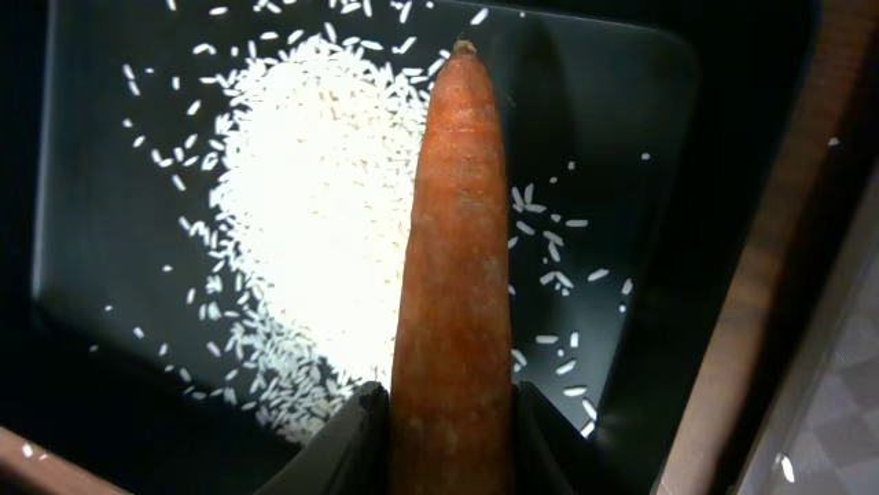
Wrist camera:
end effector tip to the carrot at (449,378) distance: 0.018 m
